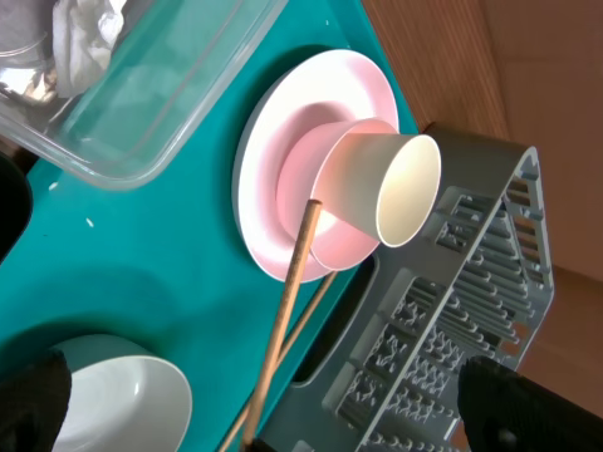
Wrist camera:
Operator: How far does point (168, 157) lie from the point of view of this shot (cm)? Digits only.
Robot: 13.5
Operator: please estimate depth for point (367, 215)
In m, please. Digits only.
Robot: 0.269
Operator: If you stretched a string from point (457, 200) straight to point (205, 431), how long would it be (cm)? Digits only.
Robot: 31.7
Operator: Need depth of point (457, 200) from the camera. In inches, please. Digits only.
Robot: 15.9
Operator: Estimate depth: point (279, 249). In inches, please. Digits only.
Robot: 12.9
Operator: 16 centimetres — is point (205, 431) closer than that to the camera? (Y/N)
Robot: N
